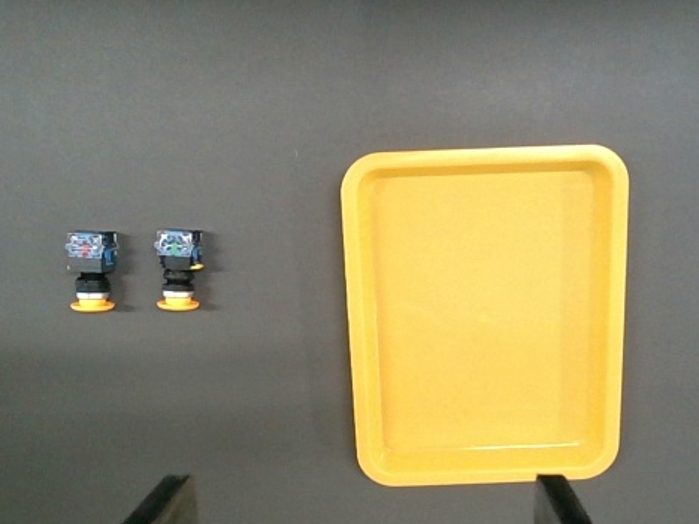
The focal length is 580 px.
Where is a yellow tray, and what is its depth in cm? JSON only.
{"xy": [486, 312], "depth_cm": 58.4}
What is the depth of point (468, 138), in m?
0.553
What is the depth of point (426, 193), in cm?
56.1
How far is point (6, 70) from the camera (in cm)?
54.9
